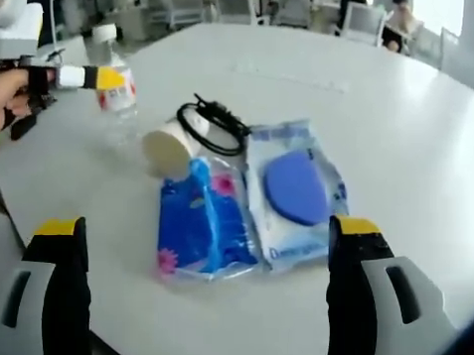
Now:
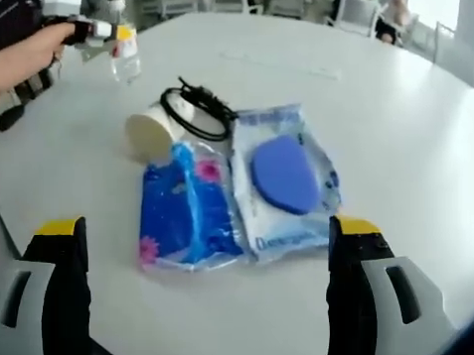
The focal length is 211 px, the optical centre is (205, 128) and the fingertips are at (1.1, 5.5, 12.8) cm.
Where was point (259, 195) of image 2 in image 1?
[272, 208]
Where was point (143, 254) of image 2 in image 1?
[162, 265]
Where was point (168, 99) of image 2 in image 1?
[184, 115]
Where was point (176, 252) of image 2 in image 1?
[194, 263]
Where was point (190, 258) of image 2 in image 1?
[208, 268]
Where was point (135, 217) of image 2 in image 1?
[153, 230]
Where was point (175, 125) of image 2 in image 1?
[192, 141]
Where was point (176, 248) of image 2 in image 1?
[194, 259]
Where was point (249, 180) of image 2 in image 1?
[263, 194]
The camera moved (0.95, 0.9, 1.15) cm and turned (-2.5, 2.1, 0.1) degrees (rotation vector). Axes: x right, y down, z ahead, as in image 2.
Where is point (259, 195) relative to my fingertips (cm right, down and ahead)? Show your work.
Match in image 1: (272, 208)
Lens distortion: small
With the camera's turn undone = (272, 208) rotated by (2.5, -2.1, -0.1) degrees = (263, 197)
Disparity in x = 263 − 259 = 4 px, too small to triangulate
Estimated depth ≈ 20.5 cm
Right of the camera ≈ 5.6 cm
Down from the camera ≈ 7.0 cm
Offset = (right, down, depth) − fingertips = (5.6, 7.0, 20.5) − (1.1, 5.5, 12.8) = (4.5, 1.5, 7.7) cm
Is that point where the fingertips would close? no
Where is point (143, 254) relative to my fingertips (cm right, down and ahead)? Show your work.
Match in image 1: (162, 265)
Lens distortion: too large to triangulate
Estimated depth ≈ 16.0 cm
Right of the camera ≈ -5.6 cm
Down from the camera ≈ 11.4 cm
Offset = (right, down, depth) − fingertips = (-5.6, 11.4, 16.0) − (1.1, 5.5, 12.8) = (-6.7, 5.9, 3.2) cm
Is that point where the fingertips would close? no
